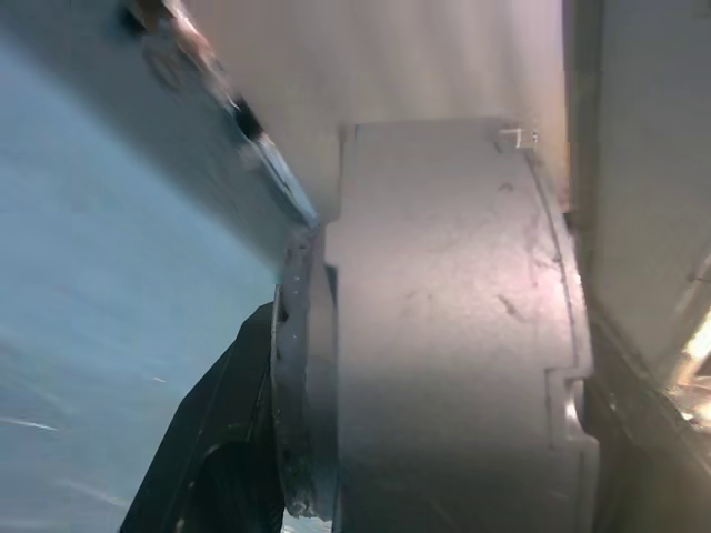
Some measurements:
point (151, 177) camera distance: 353 millimeters.
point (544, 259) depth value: 61 millimeters.
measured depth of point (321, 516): 69 millimeters.
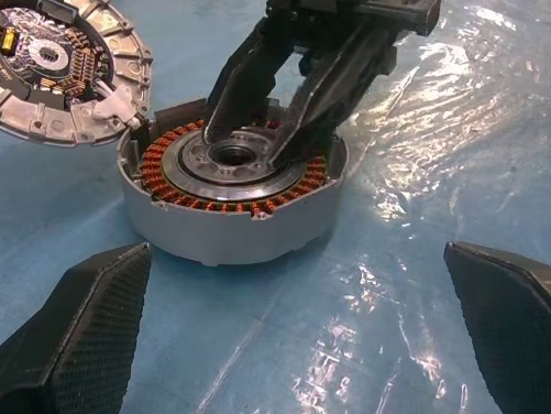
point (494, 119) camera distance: 297 millimeters.
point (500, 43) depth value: 423 millimeters.
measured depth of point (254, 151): 186 millimeters.
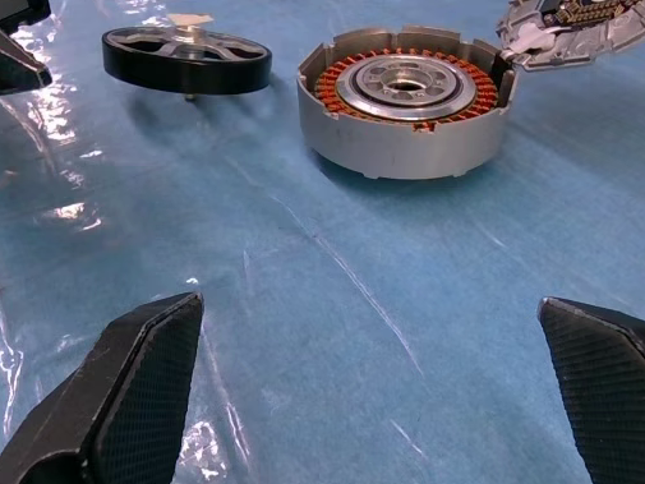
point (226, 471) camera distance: 130 millimeters.
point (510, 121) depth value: 249 millimeters.
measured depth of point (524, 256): 185 millimeters.
